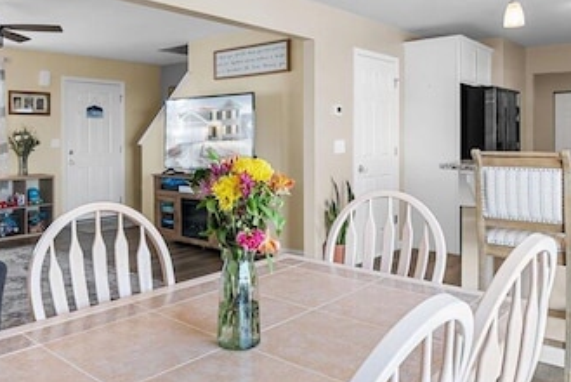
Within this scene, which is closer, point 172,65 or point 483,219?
point 483,219

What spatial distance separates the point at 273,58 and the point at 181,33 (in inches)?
45.3

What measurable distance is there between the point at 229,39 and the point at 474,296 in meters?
4.49

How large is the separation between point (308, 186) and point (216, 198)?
3.31 m

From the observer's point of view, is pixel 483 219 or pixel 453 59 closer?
pixel 483 219

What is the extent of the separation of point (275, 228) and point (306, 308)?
337mm

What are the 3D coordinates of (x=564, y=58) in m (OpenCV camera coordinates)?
(3.29, -1.58, 6.38)

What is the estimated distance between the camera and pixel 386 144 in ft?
17.8

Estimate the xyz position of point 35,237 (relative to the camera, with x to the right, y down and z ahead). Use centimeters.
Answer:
(-309, 56, 615)

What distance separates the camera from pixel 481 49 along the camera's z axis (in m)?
5.60

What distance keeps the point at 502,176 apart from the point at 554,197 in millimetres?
232

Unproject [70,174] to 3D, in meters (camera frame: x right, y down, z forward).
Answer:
(-2.94, -0.23, 6.80)

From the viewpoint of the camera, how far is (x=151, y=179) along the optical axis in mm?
6400

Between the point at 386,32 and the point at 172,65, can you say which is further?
the point at 172,65

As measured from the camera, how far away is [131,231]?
6324 mm

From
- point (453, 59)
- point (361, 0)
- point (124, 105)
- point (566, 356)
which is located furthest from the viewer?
point (124, 105)

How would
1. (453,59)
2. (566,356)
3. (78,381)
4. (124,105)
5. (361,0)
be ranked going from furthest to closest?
(124,105), (453,59), (361,0), (566,356), (78,381)

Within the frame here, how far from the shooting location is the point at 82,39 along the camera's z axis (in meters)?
5.68

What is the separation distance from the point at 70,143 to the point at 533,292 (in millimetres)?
6741

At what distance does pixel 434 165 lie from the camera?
5.48m

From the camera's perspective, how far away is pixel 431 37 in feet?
18.9

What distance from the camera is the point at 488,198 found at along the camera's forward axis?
101 inches

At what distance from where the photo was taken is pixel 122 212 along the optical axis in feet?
5.51
